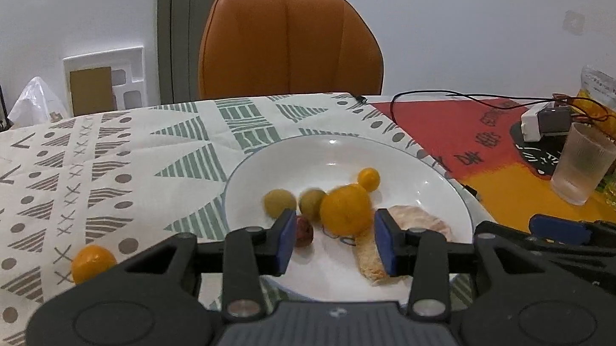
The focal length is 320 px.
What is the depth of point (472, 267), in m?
0.090
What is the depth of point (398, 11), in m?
1.154
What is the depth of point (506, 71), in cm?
79.3
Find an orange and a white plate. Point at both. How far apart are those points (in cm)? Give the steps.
Orange: at (345, 212), depth: about 23.9 cm
White plate: at (322, 272), depth: about 22.4 cm
Difference across the image: about 4.7 cm
Depth difference = 23.9 - 22.4 = 1.5 cm
Distance = sqrt(difference across the image^2 + depth difference^2) = sqrt(4.7^2 + 1.5^2) = 4.9 cm
